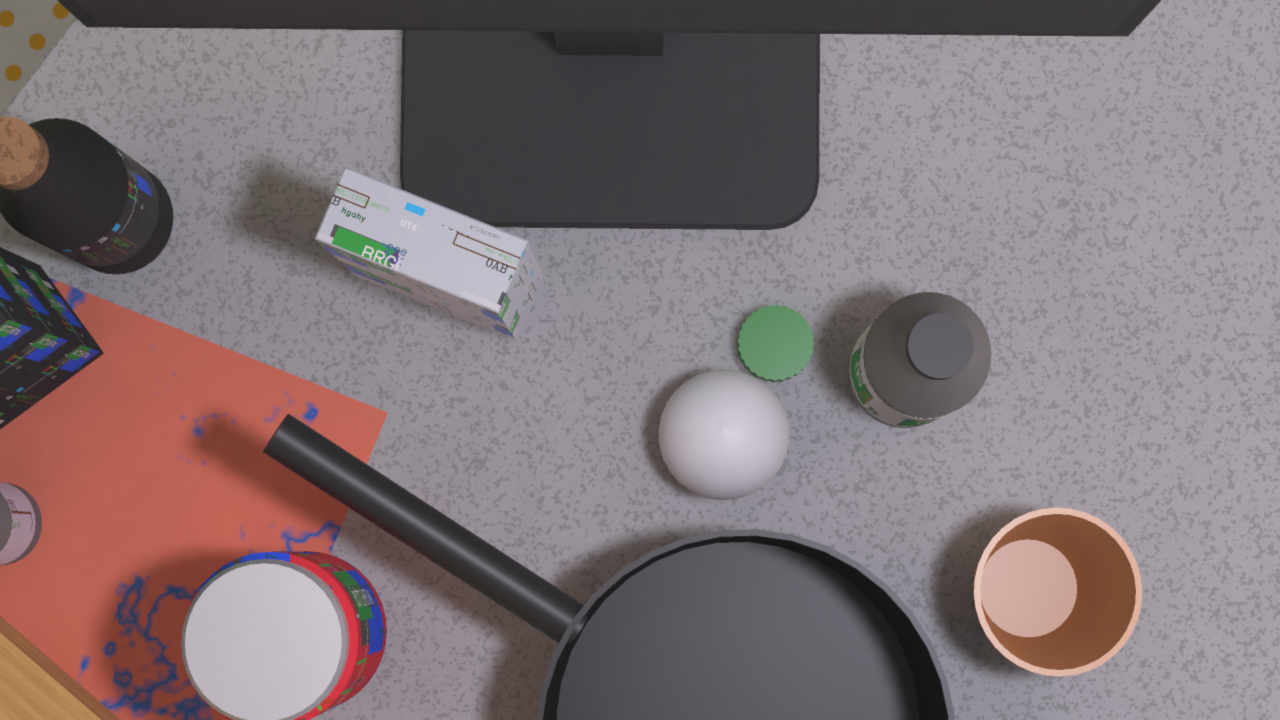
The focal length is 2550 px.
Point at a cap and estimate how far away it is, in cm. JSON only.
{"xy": [775, 343], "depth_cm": 132.4}
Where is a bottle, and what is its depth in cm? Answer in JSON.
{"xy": [81, 195], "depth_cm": 118.4}
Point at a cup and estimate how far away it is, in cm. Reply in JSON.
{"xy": [1058, 591], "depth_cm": 132.6}
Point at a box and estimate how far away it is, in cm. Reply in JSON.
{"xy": [431, 253], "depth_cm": 117.9}
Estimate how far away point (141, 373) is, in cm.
134.1
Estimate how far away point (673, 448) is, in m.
1.28
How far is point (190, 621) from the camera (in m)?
1.18
